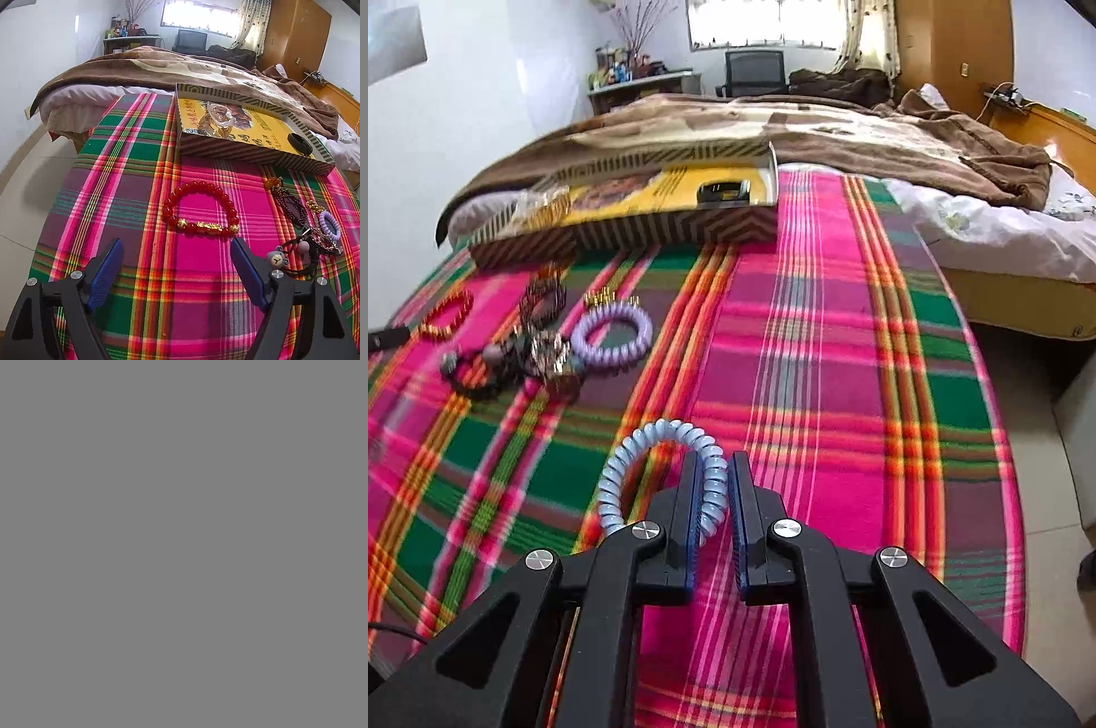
- the depth at the round table at [966, 504]?
- About 12.2 centimetres
- Of the two, the brown blanket at [883, 129] and the plaid cloth at [826, 392], which one is farther back?
- The brown blanket
- Roughly how much farther back than the spot at [735, 348] is the spot at [892, 113]?
- About 109.7 centimetres
- How far is the spot at [749, 523] from where the picture was taken?
- About 7.6 centimetres
- Distance of the spot at [521, 610] from the lens?
- About 4.1 centimetres
- What distance is the spot at [558, 411] from the camera at?
- About 17.1 centimetres
- Work out how far the spot at [571, 377] is from the camera's viewpoint.
- About 17.4 centimetres
